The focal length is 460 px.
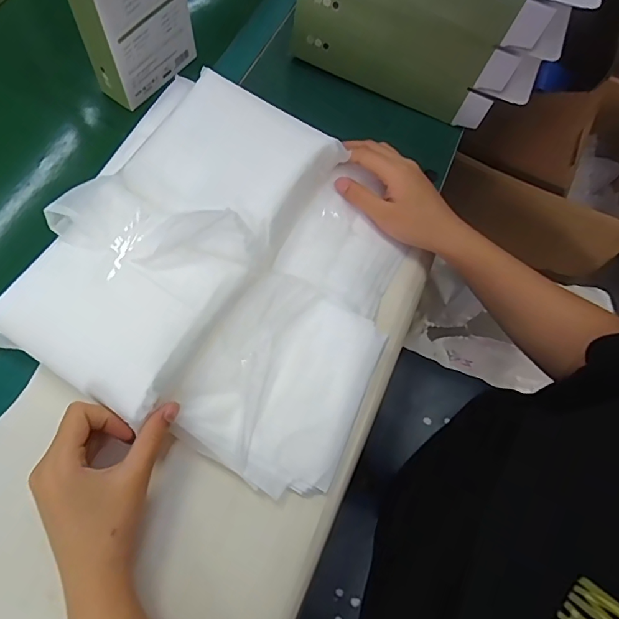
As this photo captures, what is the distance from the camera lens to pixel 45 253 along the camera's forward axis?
0.333 meters

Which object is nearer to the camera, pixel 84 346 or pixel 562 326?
pixel 84 346

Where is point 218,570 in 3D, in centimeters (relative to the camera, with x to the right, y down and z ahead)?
(-6.6, 18.4, 34.5)

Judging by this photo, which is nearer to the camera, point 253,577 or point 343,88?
point 253,577

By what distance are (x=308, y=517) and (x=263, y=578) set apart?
51 millimetres

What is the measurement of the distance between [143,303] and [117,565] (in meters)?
0.163

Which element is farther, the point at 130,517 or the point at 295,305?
the point at 295,305

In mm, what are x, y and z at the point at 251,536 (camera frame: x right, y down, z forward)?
(-45, 167, 359)

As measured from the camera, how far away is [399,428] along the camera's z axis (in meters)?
0.556

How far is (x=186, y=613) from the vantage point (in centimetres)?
32.7

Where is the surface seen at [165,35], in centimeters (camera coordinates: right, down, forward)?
(-15.3, -29.3, 45.8)

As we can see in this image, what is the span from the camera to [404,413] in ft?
1.830

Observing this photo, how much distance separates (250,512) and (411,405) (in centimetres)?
25.7

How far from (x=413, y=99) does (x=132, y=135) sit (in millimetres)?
302

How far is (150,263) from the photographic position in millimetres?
332

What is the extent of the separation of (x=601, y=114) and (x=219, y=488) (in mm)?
1075

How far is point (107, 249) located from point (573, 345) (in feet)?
1.298

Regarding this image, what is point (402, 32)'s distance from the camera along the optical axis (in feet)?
1.468

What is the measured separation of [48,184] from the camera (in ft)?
1.467

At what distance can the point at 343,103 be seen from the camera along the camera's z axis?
0.523m

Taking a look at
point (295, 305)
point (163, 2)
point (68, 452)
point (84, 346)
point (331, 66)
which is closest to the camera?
point (68, 452)

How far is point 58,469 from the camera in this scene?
11.27 inches

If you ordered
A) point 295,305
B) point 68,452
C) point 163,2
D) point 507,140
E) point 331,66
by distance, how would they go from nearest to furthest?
point 68,452
point 295,305
point 163,2
point 331,66
point 507,140
